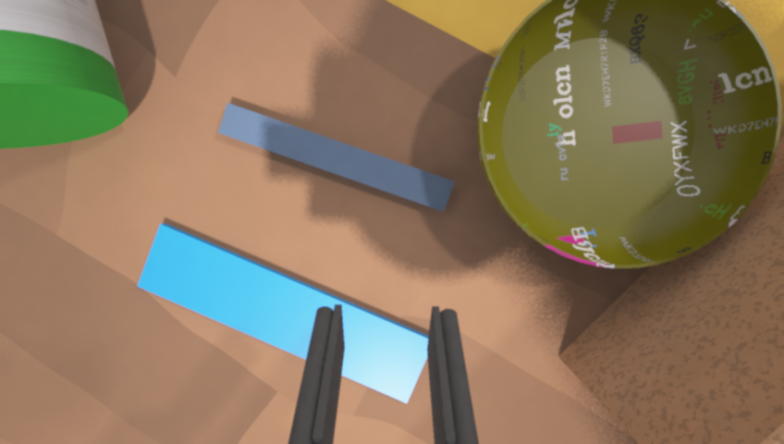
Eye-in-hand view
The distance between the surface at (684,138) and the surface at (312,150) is 139 millimeters.
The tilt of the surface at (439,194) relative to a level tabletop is 0°.
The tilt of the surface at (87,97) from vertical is 0°.
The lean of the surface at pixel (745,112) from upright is 22°.
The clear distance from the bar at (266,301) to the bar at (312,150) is 43 millimeters.
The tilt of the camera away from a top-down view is 5°.
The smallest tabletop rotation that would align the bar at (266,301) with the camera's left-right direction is 23°.
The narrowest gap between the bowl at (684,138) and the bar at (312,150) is 15 millimeters.
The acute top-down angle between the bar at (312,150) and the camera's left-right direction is 19°.
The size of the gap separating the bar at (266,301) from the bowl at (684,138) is 57 millimeters.
